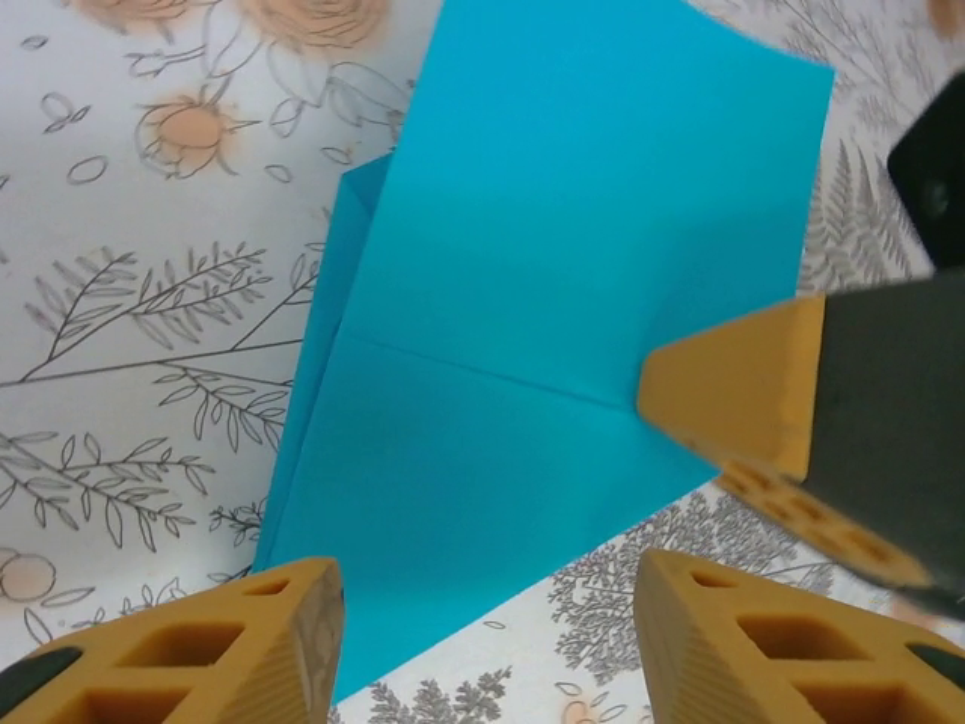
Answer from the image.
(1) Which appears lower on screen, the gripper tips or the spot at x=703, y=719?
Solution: The spot at x=703, y=719 is lower in the photo.
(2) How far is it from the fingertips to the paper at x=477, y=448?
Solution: The gap from the gripper tips to the paper at x=477, y=448 is around 3.7 centimeters.
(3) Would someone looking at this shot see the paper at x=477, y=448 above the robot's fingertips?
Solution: Yes.
